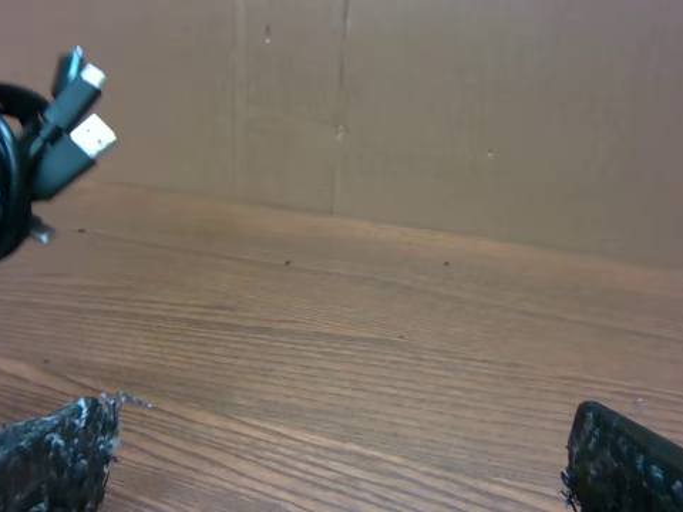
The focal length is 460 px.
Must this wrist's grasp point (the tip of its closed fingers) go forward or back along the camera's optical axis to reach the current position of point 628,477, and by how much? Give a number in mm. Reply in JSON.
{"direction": "back", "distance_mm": 19}

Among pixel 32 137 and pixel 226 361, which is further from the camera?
pixel 226 361

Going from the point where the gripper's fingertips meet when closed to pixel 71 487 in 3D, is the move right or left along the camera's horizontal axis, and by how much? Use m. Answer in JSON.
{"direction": "left", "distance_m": 0.048}

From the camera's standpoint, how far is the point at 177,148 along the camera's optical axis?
0.674m

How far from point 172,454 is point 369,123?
0.446m

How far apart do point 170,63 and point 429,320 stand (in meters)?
0.490

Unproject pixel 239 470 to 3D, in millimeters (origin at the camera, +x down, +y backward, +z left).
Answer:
(132, -285, 63)

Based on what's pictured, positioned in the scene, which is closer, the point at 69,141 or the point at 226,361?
the point at 69,141

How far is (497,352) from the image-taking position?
1.312ft

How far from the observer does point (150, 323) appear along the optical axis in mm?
411

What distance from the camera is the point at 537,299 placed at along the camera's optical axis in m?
0.482

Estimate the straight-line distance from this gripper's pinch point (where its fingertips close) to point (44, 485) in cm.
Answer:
5.3

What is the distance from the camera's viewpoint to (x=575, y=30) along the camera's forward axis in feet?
1.640

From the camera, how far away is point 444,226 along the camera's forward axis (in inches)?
24.53

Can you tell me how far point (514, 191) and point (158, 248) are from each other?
441 millimetres

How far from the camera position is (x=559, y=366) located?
0.387 metres

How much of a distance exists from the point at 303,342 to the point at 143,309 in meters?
0.157

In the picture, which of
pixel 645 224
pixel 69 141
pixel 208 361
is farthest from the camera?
pixel 645 224

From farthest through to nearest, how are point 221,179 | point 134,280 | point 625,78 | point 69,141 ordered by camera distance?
point 221,179 → point 625,78 → point 134,280 → point 69,141

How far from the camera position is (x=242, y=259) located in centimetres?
52.4

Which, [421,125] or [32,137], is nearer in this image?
[32,137]

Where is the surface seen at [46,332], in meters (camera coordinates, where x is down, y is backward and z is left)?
(0.064, -0.391, 0.250)

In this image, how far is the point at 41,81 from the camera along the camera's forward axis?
68.2 cm

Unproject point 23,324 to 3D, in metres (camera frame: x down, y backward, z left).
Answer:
(0.060, -0.399, 0.274)

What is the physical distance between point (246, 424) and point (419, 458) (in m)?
0.118

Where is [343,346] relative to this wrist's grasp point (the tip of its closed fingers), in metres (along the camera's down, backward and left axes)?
(0.043, -0.300, -0.001)
